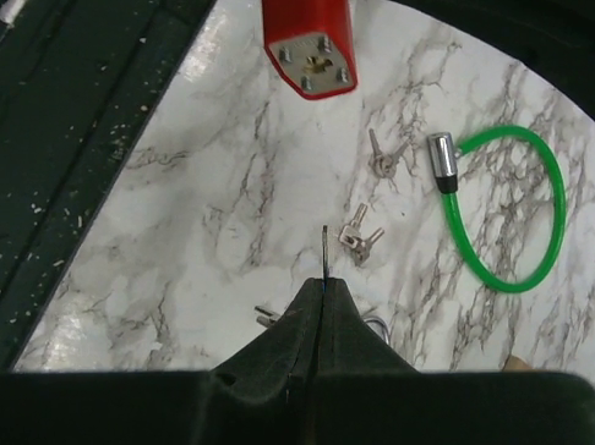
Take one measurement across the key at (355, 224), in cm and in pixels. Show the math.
Physical span ~ 4.0 cm
Opposite edges: (347, 246), (364, 204)
Apparent span = sqrt((364 - 347)**2 + (246 - 204)**2) = 45 px
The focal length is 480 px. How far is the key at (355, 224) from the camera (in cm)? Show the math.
Distance from the camera = focal length * physical span / apparent span = 480 * 4.0 / 45 = 42.7 cm
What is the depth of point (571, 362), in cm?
65.9
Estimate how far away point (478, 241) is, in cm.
52.3
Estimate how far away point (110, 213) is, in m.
0.307
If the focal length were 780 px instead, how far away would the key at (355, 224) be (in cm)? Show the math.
Distance from the camera = focal length * physical span / apparent span = 780 * 4.0 / 45 = 69.3 cm
